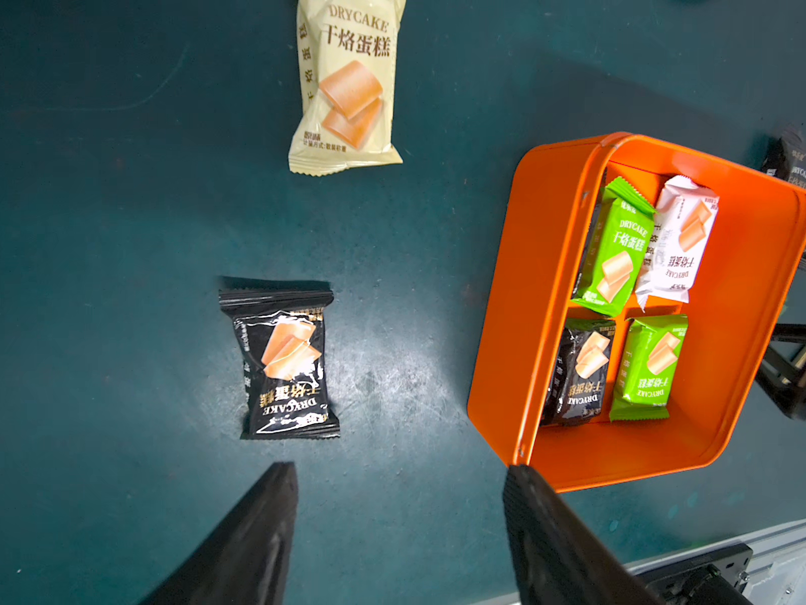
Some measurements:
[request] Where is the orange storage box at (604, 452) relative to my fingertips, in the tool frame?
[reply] 14.0 cm right, 11.0 cm down and 10.2 cm forward
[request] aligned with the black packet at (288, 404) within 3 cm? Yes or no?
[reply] No
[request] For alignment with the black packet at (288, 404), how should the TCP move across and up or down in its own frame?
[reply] 6.0 cm left and 3.9 cm down
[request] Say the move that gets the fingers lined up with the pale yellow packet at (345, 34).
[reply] 2.4 cm left and 11.5 cm up
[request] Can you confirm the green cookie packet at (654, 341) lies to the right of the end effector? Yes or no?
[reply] Yes
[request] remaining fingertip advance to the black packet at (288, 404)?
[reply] Approx. 7.1 cm
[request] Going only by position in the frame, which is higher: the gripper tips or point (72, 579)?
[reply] The gripper tips
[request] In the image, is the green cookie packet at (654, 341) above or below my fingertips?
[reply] Above
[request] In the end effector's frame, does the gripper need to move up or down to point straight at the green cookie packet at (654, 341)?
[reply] Down
